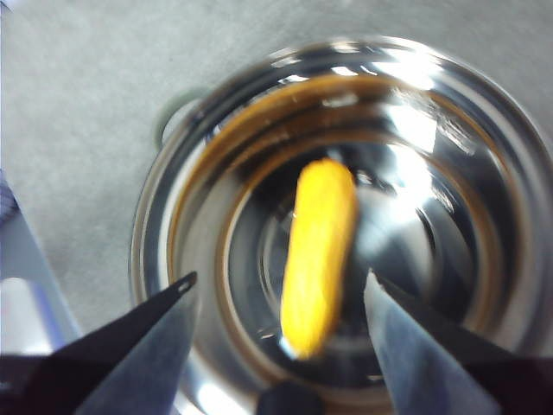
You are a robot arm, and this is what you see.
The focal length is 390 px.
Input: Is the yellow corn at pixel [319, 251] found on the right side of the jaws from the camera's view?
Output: yes
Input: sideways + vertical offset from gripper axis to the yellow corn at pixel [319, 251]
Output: It's 24 millimetres to the right and 48 millimetres down.
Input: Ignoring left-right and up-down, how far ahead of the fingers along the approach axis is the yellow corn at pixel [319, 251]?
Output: About 113 millimetres along the axis.
